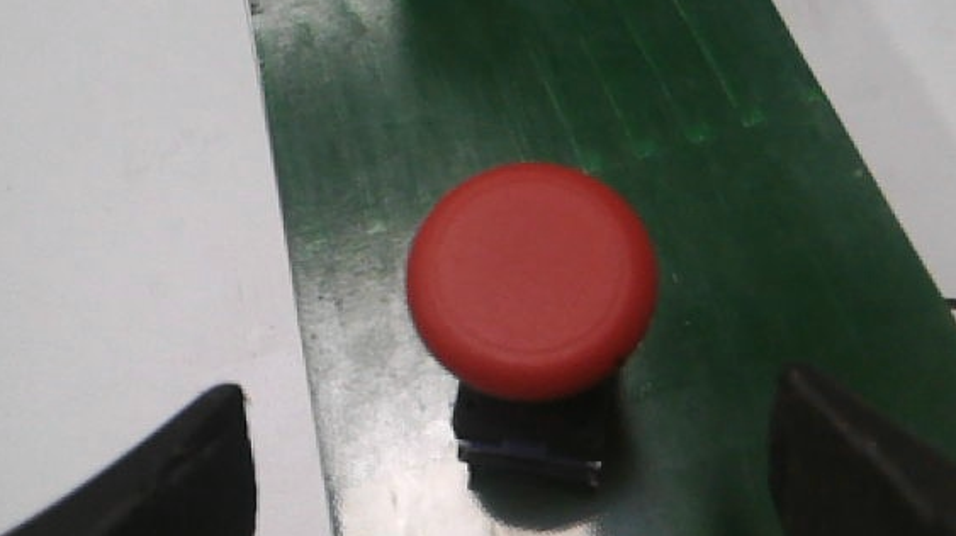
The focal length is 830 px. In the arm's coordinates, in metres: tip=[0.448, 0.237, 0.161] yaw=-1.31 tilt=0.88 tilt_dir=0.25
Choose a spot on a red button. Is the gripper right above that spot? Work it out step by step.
Red button: pixel (530, 263)
Spot straight below the gripper: (523, 527)
Offset right in the image ≈ 0.001 m
Offset up in the image ≈ 0.028 m
Image right, in the arm's axes = (cos(yaw), sin(yaw)) = (cos(-1.31), sin(-1.31)) = (0.258, -0.966)
Image up, in the arm's axes = (-sin(yaw), cos(yaw)) = (0.966, 0.258)
Move = offset right × image right + offset up × image up = 0.001 × (0.258, -0.966) + 0.028 × (0.966, 0.258) = (0.027, 0.006) m
New position = tip + move = (0.448, 0.237) + (0.027, 0.006) = (0.475, 0.243) m
Distance to move = √(0.027² + 0.006²) = 0.028 m
Lined up (within 0.02 m)? 0.028 ≥ 0.02, so no
